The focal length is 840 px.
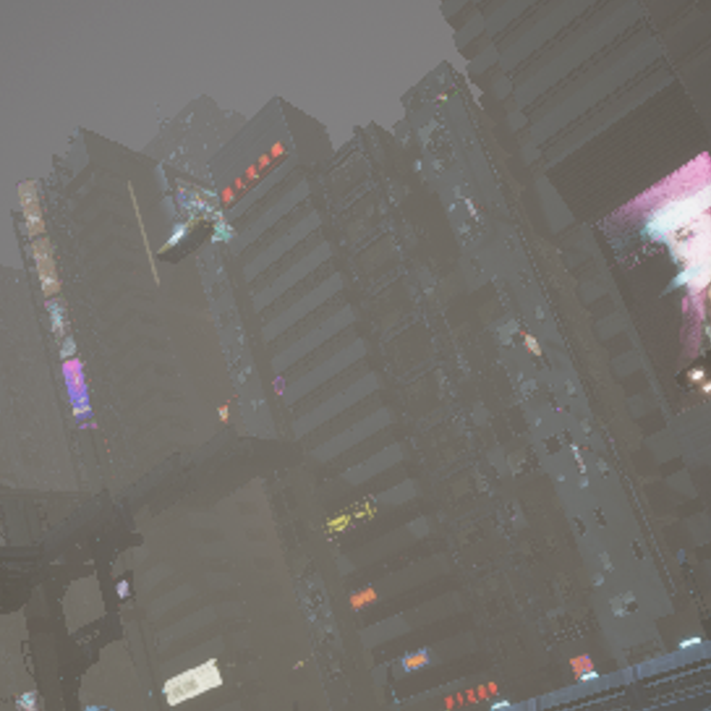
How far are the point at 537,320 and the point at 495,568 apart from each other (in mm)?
18159

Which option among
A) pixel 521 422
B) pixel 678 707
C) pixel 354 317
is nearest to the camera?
pixel 678 707

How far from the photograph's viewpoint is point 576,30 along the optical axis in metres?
58.0

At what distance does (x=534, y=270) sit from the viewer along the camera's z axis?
6259 cm

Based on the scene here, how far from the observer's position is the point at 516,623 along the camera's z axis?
57.2 metres

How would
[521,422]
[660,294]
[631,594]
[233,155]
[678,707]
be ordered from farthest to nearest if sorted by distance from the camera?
[233,155]
[660,294]
[521,422]
[631,594]
[678,707]

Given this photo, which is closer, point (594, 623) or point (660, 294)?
point (594, 623)

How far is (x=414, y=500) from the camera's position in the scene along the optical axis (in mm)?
61143

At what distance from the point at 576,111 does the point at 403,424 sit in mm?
24518

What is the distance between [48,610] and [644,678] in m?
35.8

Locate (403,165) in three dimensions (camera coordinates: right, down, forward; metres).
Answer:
(4.30, -15.22, 74.00)

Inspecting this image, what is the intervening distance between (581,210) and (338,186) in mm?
23694

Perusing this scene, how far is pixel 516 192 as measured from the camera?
243ft

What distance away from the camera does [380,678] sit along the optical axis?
59913mm

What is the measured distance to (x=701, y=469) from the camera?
50.2 metres

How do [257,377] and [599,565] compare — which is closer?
[599,565]

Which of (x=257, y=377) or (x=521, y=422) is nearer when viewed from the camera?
(x=521, y=422)

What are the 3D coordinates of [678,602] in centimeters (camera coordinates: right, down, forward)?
(2135, 1624, 5220)

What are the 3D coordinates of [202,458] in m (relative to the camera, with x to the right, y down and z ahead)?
(-11.04, 7.82, 61.29)

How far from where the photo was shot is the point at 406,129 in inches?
2943

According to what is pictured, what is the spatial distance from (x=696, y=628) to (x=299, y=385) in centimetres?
3604

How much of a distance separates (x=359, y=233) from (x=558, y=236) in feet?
56.3

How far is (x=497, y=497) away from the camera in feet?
189
